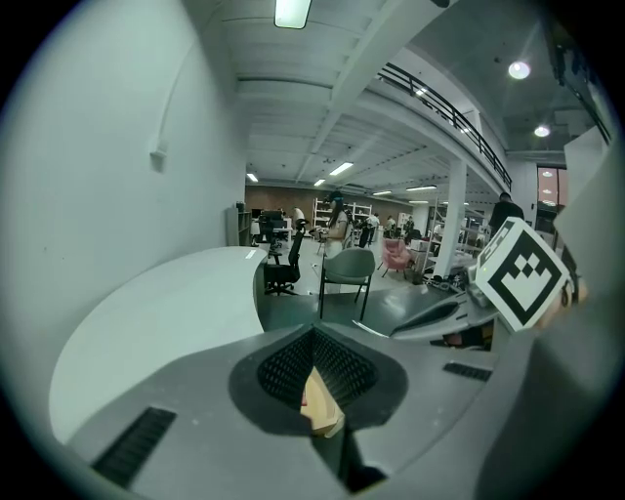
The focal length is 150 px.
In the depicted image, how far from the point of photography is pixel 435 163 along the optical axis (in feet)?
8.574

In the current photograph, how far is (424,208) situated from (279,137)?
15.703 ft

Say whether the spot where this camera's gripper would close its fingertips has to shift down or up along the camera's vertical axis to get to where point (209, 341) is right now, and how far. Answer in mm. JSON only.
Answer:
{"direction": "down", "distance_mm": 145}

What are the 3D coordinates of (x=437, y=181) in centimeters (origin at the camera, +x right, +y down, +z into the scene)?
(386.0, -210.8, 339.7)

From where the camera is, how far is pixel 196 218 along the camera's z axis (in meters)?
0.914

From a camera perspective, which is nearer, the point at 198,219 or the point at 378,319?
the point at 198,219

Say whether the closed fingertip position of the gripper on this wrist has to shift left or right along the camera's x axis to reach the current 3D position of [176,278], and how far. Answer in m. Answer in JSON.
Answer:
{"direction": "left", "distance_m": 0.548}

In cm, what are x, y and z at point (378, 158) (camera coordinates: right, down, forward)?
(170.3, -231.5, 316.8)

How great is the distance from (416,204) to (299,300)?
5.090m

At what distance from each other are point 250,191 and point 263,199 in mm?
557

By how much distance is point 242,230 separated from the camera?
6.244ft

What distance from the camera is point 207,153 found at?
906 mm

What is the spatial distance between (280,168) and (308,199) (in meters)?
1.373

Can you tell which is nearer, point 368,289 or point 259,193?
point 368,289

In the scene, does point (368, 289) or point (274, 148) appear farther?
point (274, 148)

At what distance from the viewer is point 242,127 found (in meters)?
1.571

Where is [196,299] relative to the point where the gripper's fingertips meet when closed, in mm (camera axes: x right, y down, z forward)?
(-363, 99, 270)

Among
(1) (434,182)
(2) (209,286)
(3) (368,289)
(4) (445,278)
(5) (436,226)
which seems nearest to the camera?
(2) (209,286)

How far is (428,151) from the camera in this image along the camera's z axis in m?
2.074

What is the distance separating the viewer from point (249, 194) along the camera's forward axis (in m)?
4.732

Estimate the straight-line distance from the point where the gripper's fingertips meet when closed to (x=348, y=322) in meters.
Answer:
1.485

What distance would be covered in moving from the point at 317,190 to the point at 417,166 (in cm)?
306.0

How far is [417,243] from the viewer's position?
3.234 m

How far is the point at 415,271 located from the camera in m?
3.147

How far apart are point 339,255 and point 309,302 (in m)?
0.806

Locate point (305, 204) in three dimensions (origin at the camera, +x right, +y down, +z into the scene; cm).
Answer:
(-18.5, -153.7, 479.6)

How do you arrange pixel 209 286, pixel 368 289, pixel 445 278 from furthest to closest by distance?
pixel 445 278, pixel 368 289, pixel 209 286
